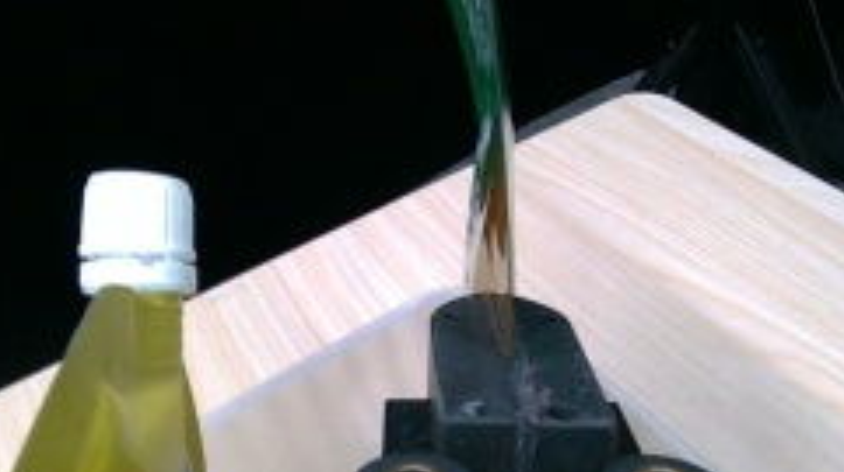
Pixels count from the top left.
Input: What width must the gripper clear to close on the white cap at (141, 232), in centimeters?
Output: 1.9 cm
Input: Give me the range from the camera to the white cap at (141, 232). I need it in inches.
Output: 5.3 in
